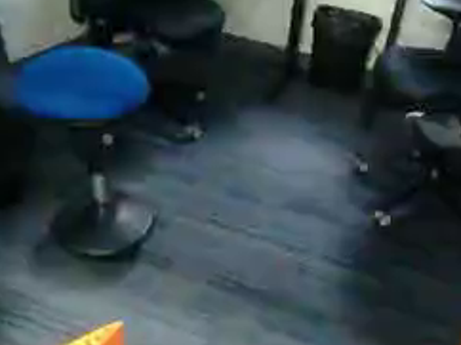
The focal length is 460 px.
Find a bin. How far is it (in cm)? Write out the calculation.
Pixel: (341, 48)
Edges: (334, 89), (348, 11)
Apparent size = √((348 - 334)² + (89 - 11)²) = 79 px
Physical size ≈ 41.2 cm
Depth = focal length × physical size / apparent size = 460 × 41.2 / 79 = 239.9 cm
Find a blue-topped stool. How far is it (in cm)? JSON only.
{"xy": [82, 82], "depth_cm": 115.0}
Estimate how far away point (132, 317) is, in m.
1.279
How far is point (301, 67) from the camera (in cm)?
278.7
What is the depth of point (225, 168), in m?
1.892
